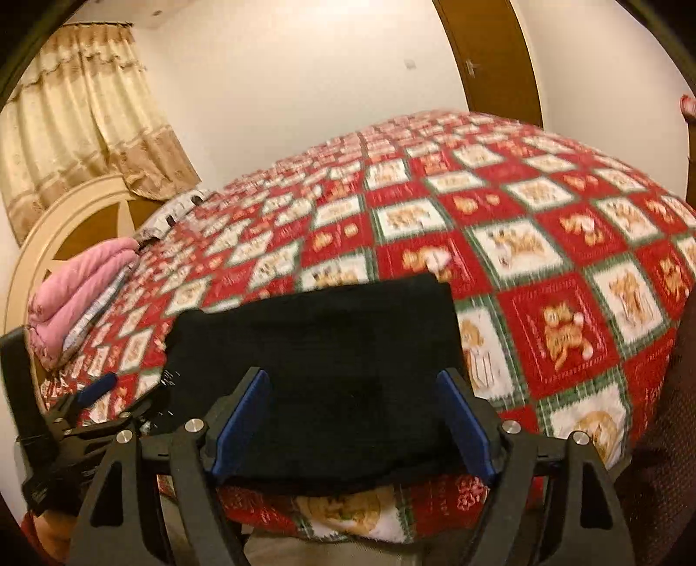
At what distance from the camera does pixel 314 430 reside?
15.0 centimetres

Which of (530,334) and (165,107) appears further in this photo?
(165,107)

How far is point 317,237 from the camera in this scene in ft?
1.171

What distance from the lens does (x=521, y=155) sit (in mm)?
379

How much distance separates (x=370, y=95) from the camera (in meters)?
1.798

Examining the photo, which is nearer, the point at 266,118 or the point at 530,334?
the point at 530,334

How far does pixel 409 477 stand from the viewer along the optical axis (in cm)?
12.2

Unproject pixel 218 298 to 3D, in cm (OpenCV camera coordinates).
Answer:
(-18.7, -0.1, 34.2)

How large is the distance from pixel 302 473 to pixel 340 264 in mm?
208

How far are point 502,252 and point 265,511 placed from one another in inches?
11.89

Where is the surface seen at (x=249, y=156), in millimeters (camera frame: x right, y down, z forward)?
(-926, -1289, 2051)

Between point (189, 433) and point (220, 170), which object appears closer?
point (189, 433)

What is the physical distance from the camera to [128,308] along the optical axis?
483 mm

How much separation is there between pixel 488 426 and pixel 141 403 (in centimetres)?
20.5

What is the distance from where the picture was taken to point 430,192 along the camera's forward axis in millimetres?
354

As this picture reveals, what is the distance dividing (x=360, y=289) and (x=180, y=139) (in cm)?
241.2

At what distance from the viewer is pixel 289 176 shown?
0.822 meters

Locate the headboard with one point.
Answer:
[78,218]
